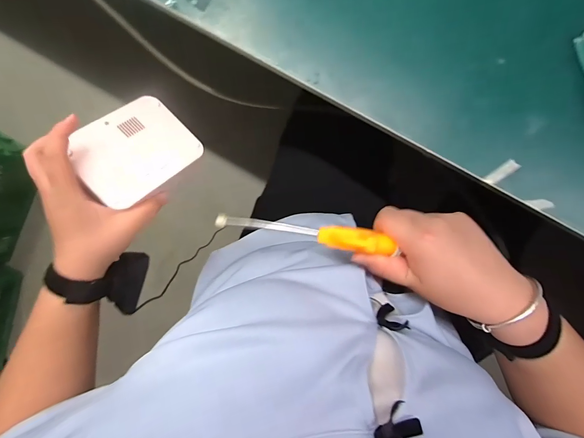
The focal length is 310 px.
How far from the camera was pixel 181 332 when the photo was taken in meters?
0.258

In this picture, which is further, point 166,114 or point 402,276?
point 166,114

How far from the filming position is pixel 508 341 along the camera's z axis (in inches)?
10.29

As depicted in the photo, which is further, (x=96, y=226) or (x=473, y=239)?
(x=96, y=226)

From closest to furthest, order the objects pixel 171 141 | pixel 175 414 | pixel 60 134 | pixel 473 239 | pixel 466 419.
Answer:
pixel 175 414 < pixel 466 419 < pixel 473 239 < pixel 60 134 < pixel 171 141

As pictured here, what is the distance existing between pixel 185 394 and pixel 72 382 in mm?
233

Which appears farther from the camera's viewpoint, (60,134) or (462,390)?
(60,134)

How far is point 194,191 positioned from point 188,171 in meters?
0.067

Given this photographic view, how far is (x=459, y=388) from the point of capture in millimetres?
246

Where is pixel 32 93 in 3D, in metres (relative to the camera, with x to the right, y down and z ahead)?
(-1.035, -0.503, 1.232)

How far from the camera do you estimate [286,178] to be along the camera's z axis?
22.15 inches

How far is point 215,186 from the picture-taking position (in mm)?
1077

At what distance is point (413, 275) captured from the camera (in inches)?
10.47

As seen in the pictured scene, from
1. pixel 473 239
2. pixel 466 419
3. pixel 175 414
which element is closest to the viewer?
pixel 175 414

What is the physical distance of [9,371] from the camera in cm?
31.5

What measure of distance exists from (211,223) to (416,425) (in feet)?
3.122

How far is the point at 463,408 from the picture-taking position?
0.775ft

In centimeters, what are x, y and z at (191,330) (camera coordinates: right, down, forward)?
(-8.4, 9.3, 25.7)

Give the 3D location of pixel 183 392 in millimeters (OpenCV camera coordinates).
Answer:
(-75, 120, 214)

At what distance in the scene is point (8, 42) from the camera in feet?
3.733

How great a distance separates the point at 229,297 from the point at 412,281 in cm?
16.3

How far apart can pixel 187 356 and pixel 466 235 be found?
0.247m

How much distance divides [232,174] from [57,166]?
81.1cm
